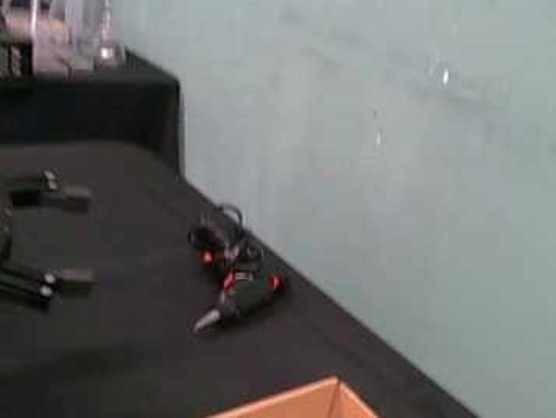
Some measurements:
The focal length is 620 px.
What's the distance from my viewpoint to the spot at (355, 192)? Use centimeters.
92.9 cm
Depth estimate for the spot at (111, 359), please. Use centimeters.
44.8 cm
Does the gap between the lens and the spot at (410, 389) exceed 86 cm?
no
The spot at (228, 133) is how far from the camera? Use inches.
46.9 in
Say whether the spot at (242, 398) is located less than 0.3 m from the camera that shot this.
no
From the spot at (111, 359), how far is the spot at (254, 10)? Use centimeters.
79.3 cm
